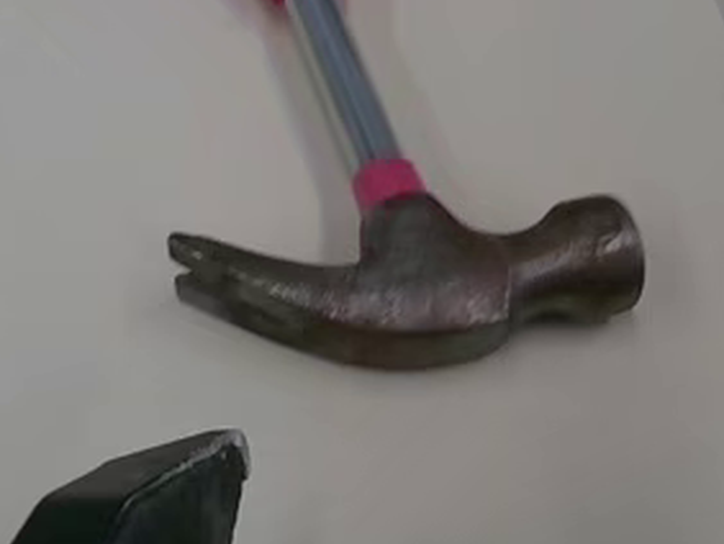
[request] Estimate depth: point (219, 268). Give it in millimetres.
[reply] 161 millimetres
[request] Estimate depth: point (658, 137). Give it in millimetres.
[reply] 197 millimetres
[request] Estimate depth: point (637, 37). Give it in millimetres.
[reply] 210 millimetres
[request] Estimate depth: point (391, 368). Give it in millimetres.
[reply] 164 millimetres
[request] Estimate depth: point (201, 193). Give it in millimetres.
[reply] 182 millimetres
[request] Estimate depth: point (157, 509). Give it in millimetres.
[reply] 81 millimetres
